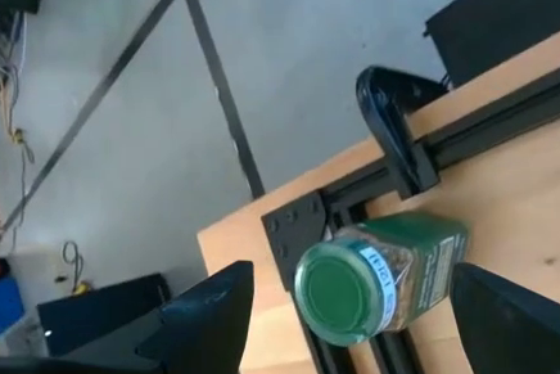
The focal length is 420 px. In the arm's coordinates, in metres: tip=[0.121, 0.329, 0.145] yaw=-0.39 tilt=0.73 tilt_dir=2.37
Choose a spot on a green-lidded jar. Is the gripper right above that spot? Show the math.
Green-lidded jar: pixel (374, 273)
Going straight down, the gripper lands at: (507, 225)
Gap right in the image ≈ -0.024 m
Gap up in the image ≈ -0.011 m
Image right, in the arm's axes = (cos(yaw), sin(yaw)) = (cos(-0.39), sin(-0.39)) = (0.925, -0.380)
Image up, in the arm's axes = (-sin(yaw), cos(yaw)) = (0.380, 0.925)
Move = gap right × image right + gap up × image up = -0.024 × (0.925, -0.380) + (-0.011) × (0.380, 0.925) = (-0.026, -0.001) m
Target = tip + move = (0.121, 0.329) + (-0.026, -0.001) = (0.095, 0.328) m
Distance to move = √((-0.026)² + (-0.001)²) = 0.026 m
Lined up (within 0.02 m)? 0.026 ≥ 0.02, so no
